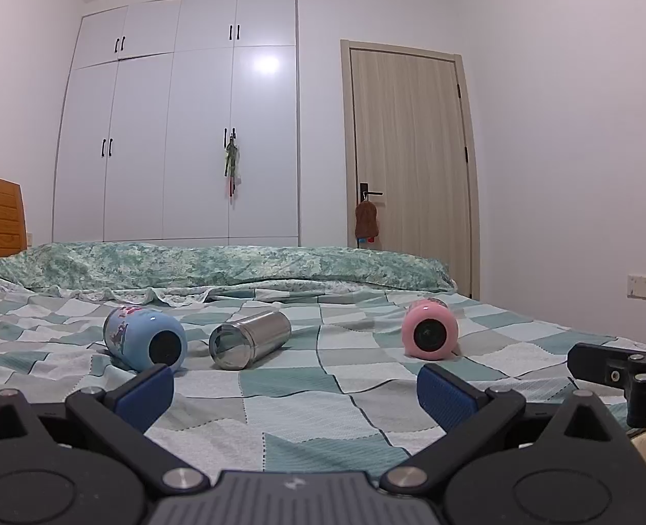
> For this photo, is the spot at column 522, row 191 or the steel cup at column 250, row 339 closer to the camera?
steel cup at column 250, row 339
> For this photo, is the blue cup at column 145, row 343 or the pink cup at column 430, row 329 closer to the camera?
blue cup
> For this photo, is the bed at column 298, row 392 or the spot at column 101, row 13 closer to the camera?
bed at column 298, row 392
> For this photo, is the spot at column 564, row 29 or the spot at column 272, row 308 closer to the camera?
spot at column 272, row 308
> Has the spot at column 120, row 148 got more than 3.5 m of space between it and the camera? Yes or no?
no
> Please report the distance between the lens and the spot at column 390, row 231. (in m) A rough figure will do. Just the number.
2.4
